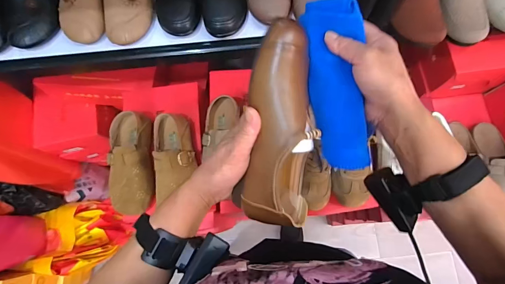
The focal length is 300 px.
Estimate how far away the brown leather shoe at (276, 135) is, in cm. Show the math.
Opposite edges: (287, 17), (273, 224)
True span across the view ≈ 23.7 cm
Apparent span = sqrt((287 - 273)^2 + (224 - 17)^2) = 207 px
Distance = focal length * true span / apparent span = 300 * 23.7 / 207 = 34.3 cm
